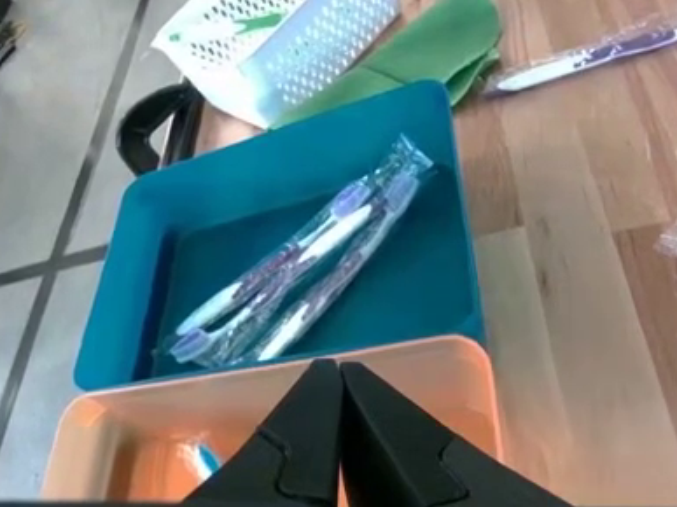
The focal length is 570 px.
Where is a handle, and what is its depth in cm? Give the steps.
Position in the image: (174, 102)
Endpoints: (115, 144), (201, 113)
Apparent span = sqrt((201 - 115)^2 + (144 - 113)^2) = 91 px
Actual span: about 9.1 cm
Depth = focal length * actual span / apparent span = 570 * 9.1 / 91 = 57.0 cm
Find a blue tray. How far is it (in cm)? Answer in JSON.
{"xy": [214, 208], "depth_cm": 46.3}
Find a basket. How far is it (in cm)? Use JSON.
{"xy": [256, 69], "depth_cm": 44.4}
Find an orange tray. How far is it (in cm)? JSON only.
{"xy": [128, 427], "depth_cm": 37.6}
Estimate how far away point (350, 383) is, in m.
0.094
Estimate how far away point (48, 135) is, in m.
2.962
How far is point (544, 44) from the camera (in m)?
0.421
